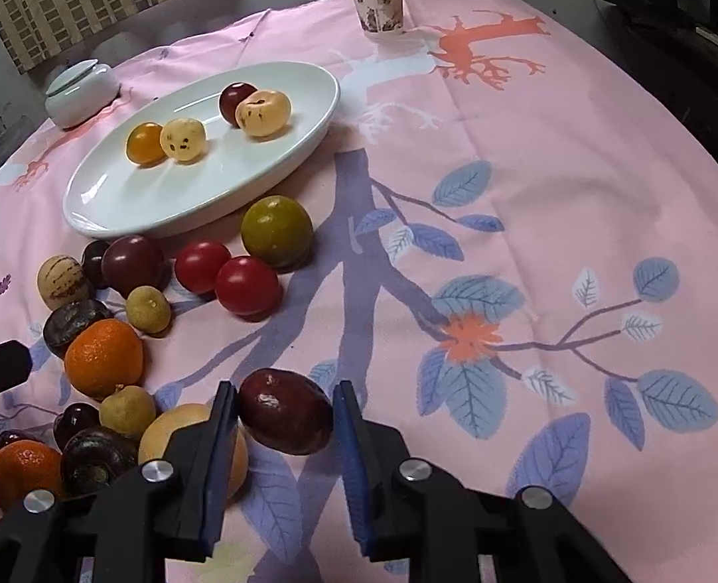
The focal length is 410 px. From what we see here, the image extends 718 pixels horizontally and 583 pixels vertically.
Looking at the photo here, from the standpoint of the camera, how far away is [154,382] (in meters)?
0.189

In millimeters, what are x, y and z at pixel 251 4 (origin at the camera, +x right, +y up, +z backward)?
(-284, 868, -975)

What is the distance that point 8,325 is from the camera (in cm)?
23.9

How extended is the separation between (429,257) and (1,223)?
0.507 m

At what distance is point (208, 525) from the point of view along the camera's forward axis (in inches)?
2.48

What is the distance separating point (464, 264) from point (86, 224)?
0.891ft

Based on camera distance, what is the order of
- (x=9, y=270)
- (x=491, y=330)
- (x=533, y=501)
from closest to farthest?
(x=533, y=501)
(x=491, y=330)
(x=9, y=270)

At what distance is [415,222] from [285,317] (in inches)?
3.57

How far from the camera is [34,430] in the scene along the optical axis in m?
0.174

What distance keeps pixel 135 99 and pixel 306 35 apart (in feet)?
0.898

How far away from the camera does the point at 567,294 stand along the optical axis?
17.7 centimetres

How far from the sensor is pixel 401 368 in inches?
6.82

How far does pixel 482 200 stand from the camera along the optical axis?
230 mm

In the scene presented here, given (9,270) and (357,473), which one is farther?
(9,270)

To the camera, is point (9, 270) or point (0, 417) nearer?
point (0, 417)

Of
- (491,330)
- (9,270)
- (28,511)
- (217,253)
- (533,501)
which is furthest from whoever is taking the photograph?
(9,270)

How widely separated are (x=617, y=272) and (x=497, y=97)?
189 millimetres

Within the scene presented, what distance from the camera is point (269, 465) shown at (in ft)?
0.511

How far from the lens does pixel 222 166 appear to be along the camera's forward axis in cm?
30.0

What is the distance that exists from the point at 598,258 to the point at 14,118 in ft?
6.293

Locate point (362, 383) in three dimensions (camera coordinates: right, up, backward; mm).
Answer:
(2, -39, -172)

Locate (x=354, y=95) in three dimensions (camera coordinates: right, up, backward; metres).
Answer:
(0.001, 0.180, -0.345)

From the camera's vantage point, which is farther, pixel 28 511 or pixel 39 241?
pixel 39 241
